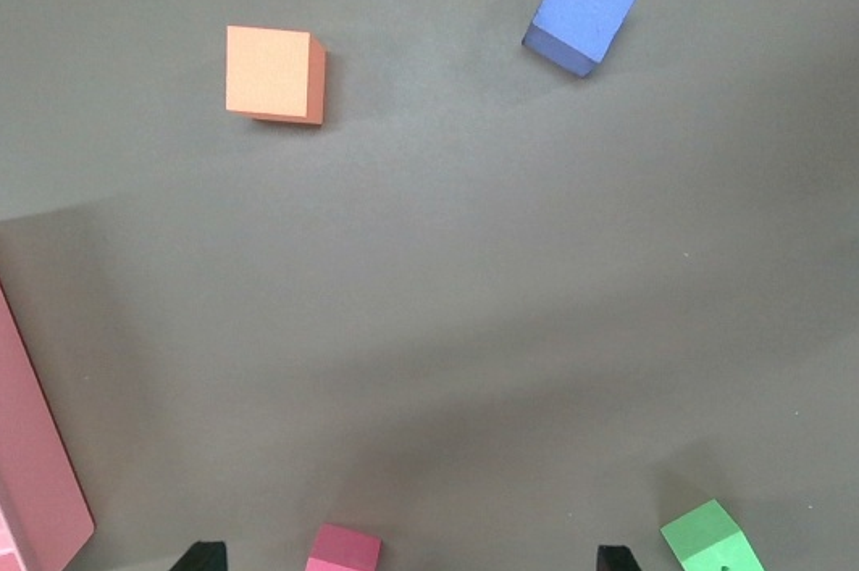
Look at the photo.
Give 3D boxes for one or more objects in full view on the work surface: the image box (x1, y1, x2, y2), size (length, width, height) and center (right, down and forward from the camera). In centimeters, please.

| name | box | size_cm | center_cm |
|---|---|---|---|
| orange cube | [226, 26, 326, 124] | [6.4, 6.4, 6.6] | [-11.4, -15.8, 50.2] |

